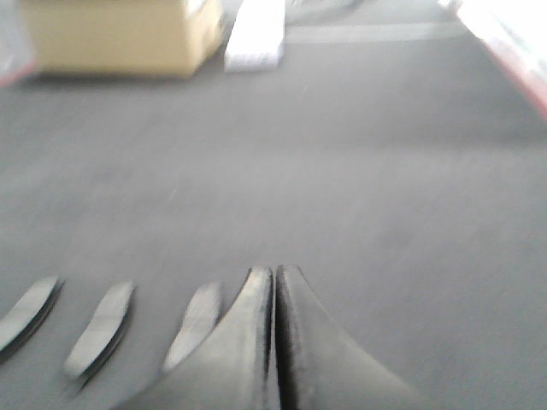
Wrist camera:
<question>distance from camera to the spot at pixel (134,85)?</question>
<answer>The image puts the spot at pixel (134,85) at a depth of 1.053 metres.</answer>
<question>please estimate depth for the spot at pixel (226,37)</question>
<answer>Measured from the camera, the spot at pixel (226,37) is 1.332 metres away.</answer>
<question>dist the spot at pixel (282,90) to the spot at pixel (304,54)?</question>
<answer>The spot at pixel (282,90) and the spot at pixel (304,54) are 0.254 metres apart.</answer>
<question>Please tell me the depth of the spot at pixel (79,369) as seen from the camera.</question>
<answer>The distance from the camera to the spot at pixel (79,369) is 0.388 metres.</answer>
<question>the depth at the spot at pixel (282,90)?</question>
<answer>The camera sees the spot at pixel (282,90) at a depth of 0.950 metres.</answer>
